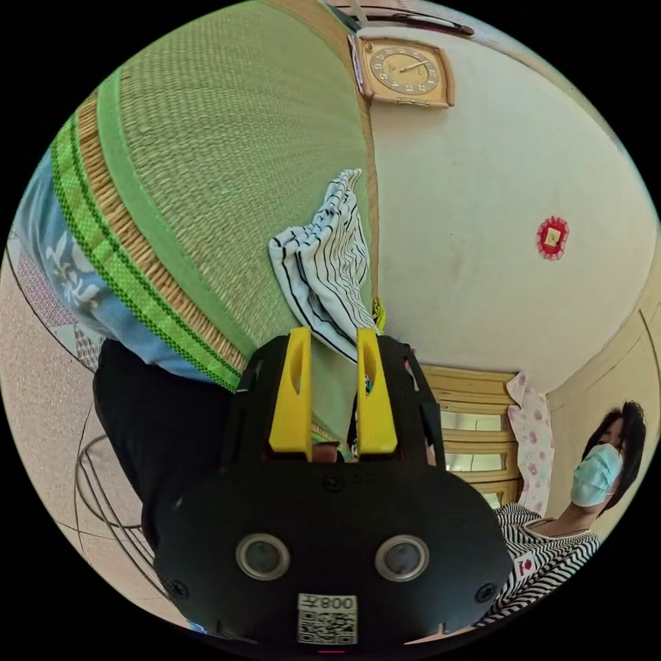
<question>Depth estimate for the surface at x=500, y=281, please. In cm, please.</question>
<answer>122.1cm</answer>
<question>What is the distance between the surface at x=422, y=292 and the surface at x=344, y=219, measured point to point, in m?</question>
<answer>1.409m</answer>
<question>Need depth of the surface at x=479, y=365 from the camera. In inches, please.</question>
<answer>83.7in</answer>
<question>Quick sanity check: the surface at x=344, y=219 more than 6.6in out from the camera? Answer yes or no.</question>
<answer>Yes</answer>
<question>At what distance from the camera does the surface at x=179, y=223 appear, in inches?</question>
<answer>3.8in</answer>
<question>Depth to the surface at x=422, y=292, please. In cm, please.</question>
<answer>155.7cm</answer>
